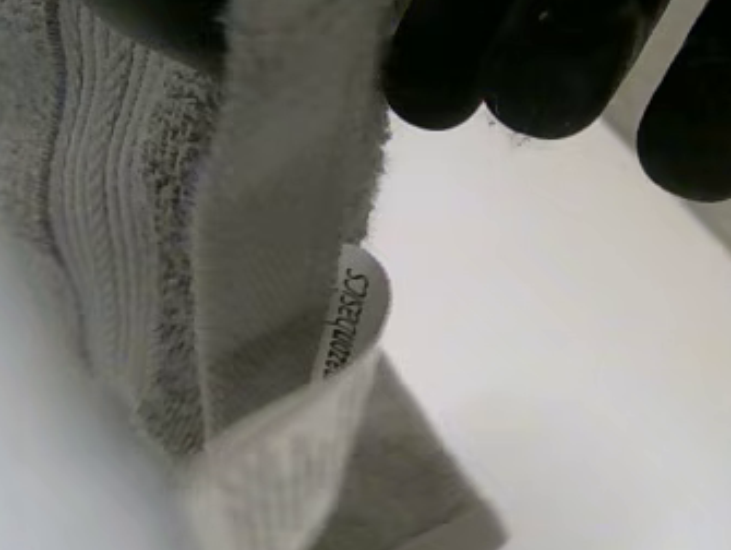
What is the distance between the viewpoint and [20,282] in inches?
14.47

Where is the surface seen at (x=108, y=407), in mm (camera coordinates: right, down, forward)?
(-99, 51, 349)

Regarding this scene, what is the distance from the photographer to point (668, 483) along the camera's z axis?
0.464 metres

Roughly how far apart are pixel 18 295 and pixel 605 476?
0.960 feet

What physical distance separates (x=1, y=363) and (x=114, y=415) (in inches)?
1.84

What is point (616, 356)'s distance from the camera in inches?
20.62

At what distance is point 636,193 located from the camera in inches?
27.20

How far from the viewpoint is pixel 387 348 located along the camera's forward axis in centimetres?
43.8

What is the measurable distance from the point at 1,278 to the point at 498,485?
236mm

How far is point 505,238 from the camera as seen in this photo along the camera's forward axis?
55.7 cm

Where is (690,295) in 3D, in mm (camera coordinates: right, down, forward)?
(240, 15, 621)

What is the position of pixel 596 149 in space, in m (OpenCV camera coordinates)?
(0.197, -0.106, 0.712)

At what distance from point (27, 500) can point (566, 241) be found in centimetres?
39.2

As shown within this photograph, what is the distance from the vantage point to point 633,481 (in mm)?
453

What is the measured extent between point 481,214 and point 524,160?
0.102 meters

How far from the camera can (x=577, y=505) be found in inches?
16.56

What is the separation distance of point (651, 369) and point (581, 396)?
3.04 inches

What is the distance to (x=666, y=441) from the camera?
488 mm
